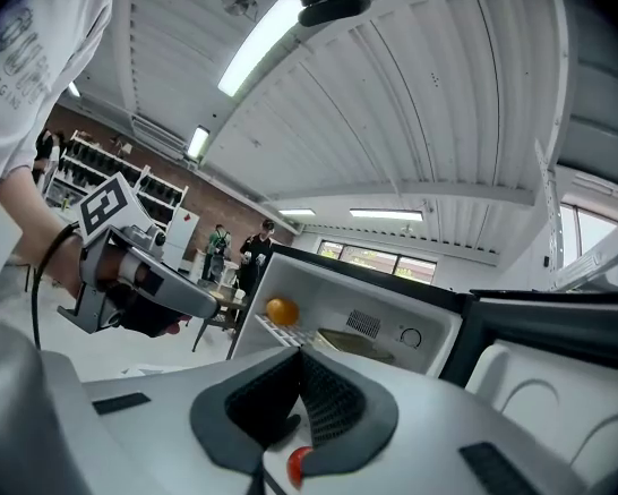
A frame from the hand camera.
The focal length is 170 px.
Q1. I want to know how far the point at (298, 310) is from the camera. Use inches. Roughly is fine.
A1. Approx. 16 inches.

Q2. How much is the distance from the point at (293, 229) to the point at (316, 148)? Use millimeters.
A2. Approx. 2424 millimeters.

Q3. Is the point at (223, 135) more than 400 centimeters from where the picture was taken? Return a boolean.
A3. False

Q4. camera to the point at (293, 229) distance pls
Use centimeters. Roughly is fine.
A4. Approx. 447 centimeters.

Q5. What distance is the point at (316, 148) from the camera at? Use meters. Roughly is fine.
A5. Approx. 2.29 meters.

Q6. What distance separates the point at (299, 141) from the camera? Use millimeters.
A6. Approx. 2246 millimeters.

